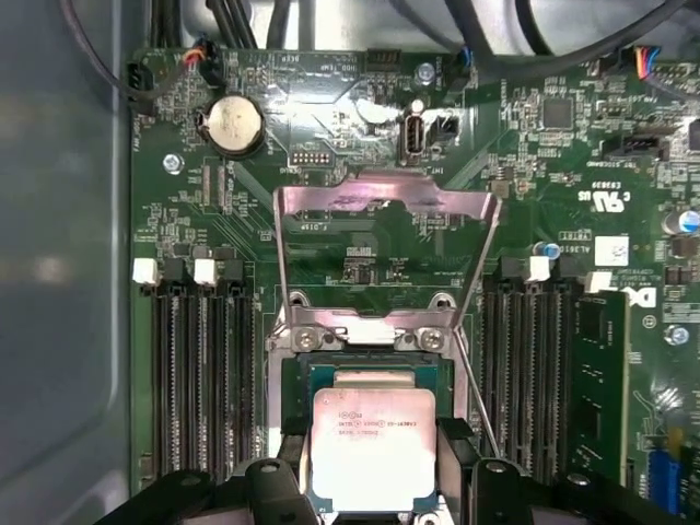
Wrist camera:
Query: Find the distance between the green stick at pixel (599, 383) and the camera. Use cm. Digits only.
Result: 14.7
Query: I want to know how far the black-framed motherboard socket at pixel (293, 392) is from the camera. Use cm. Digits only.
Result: 16.5
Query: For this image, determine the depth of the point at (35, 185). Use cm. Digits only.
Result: 11.5
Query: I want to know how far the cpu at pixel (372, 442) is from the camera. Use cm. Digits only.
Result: 14.6
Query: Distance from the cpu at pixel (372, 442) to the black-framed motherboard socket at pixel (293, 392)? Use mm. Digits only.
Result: 37
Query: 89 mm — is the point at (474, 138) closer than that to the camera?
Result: no
